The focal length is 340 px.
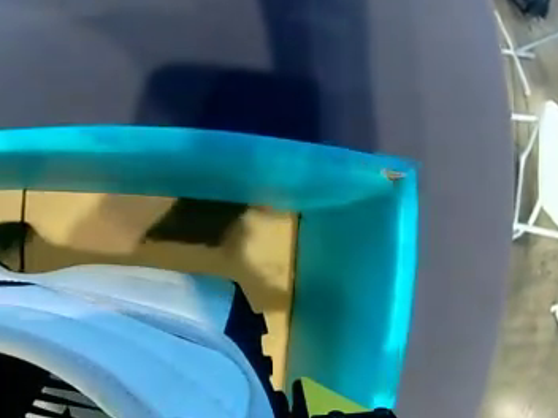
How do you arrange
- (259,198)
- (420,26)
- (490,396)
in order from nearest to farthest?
(259,198) < (420,26) < (490,396)

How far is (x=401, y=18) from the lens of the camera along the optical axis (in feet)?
0.906

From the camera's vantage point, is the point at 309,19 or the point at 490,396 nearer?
the point at 309,19

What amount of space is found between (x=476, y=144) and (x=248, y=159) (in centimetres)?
27.5

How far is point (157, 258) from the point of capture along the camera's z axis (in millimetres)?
221

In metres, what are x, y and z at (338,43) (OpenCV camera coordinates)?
(0.051, -0.144, 0.261)

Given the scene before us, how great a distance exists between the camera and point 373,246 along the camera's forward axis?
0.125 m

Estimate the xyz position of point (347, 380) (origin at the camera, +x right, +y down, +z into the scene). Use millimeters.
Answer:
(31, 74, 130)

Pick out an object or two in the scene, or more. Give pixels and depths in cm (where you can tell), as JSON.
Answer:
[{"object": "shoe", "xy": [84, 338]}, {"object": "box wall", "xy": [352, 262], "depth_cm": 14.3}]

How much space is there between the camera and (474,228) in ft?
0.921

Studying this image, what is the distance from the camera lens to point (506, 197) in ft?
0.958

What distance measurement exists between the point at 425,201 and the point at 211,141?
0.739 ft

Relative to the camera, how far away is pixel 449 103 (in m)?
0.281

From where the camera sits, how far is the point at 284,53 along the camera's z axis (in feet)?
0.825

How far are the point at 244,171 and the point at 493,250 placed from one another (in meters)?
0.284

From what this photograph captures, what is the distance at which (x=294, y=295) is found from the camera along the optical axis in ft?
0.782

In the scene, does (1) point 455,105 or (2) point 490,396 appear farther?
(2) point 490,396

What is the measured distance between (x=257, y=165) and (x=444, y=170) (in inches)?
8.86
